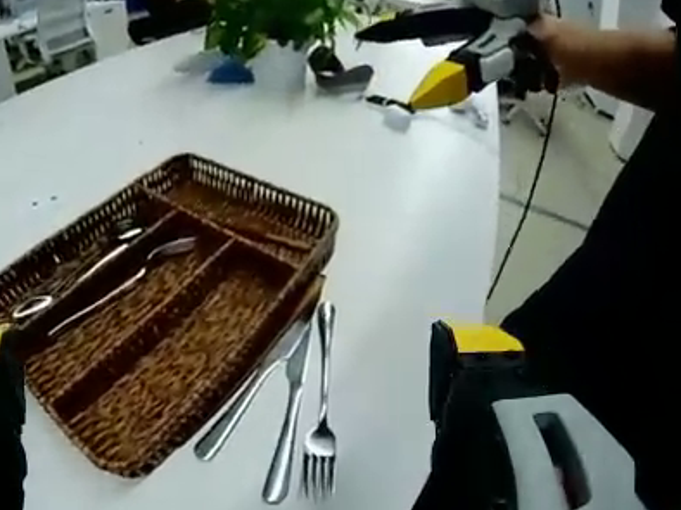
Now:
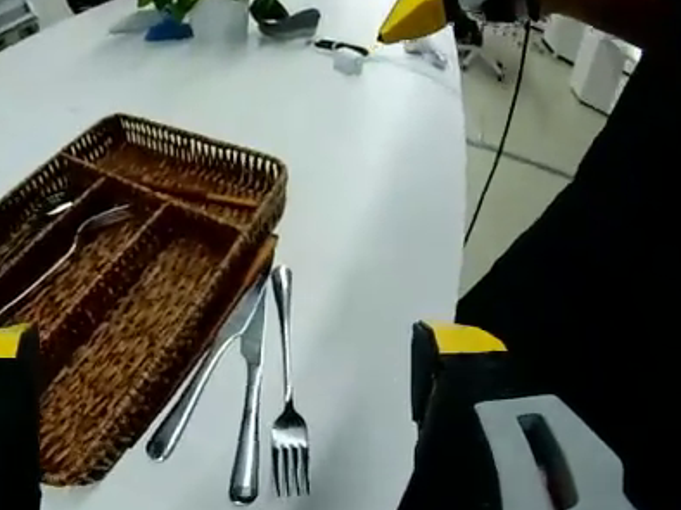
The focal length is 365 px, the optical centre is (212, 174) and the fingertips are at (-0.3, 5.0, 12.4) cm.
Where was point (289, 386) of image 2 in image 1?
[325, 405]
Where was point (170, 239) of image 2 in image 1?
[231, 271]
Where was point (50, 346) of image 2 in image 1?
[121, 353]
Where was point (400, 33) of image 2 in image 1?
[428, 103]
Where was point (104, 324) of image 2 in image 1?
[167, 339]
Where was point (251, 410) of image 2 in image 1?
[290, 423]
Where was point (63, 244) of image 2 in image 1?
[133, 266]
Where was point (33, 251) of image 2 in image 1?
[106, 269]
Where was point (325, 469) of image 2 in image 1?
[351, 480]
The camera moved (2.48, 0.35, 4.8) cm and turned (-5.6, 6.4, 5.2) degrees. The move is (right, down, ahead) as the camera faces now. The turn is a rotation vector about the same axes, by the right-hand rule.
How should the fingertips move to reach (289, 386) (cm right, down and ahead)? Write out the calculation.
In image 1: (325, 405)
Lens distortion: too large to triangulate
Depth by eye ≈ 23.7 cm
Right of the camera ≈ 5.8 cm
Down from the camera ≈ 15.9 cm
From the fingertips = (right, down, depth) - fingertips = (5.8, 15.9, 23.7) - (-0.3, 5.0, 12.4) = (6.1, 10.9, 11.3) cm
Is that point where the fingertips would close? no
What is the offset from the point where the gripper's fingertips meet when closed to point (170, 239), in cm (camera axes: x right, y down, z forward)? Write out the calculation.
In image 1: (231, 271)
Lens distortion: too large to triangulate
Depth by eye ≈ 34.8 cm
Right of the camera = (x - centre x) * depth / focal length = (170 - 212) * 34.8 / 365 = -4.0 cm
Down from the camera = (y - centre y) * depth / focal length = (239 - 174) * 34.8 / 365 = 6.2 cm
From the fingertips = (right, down, depth) - fingertips = (-4.0, 6.2, 34.8) - (-0.3, 5.0, 12.4) = (-3.7, 1.2, 22.4) cm
Is that point where the fingertips would close? no
